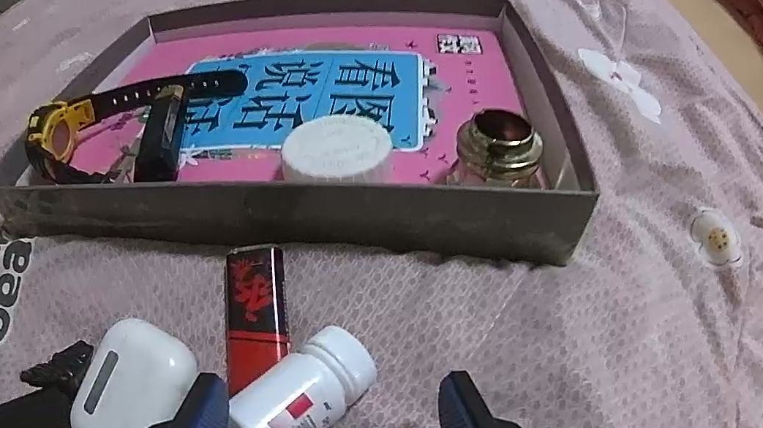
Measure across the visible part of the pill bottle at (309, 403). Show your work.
Real span: about 2.5 cm
Endpoints: (275, 365), (331, 427)
Apparent span = sqrt((331 - 275)^2 + (427 - 365)^2) = 84 px
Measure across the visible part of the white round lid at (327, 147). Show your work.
Real span: about 4.8 cm
Endpoints: (282, 147), (392, 149)
Apparent span = sqrt((392 - 282)^2 + (149 - 147)^2) = 110 px
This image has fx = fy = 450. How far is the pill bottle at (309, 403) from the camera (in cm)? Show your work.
Depth = focal length * real span / apparent span = 450 * 2.5 / 84 = 13.4 cm
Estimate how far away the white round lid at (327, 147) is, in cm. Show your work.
Depth = focal length * real span / apparent span = 450 * 4.8 / 110 = 19.6 cm
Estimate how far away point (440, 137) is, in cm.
21.7
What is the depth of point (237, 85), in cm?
25.5
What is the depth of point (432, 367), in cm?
14.9
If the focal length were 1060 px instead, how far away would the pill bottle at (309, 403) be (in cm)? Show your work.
Depth = focal length * real span / apparent span = 1060 * 2.5 / 84 = 31.5 cm
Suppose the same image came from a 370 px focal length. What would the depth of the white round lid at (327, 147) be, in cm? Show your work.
Depth = focal length * real span / apparent span = 370 * 4.8 / 110 = 16.1 cm
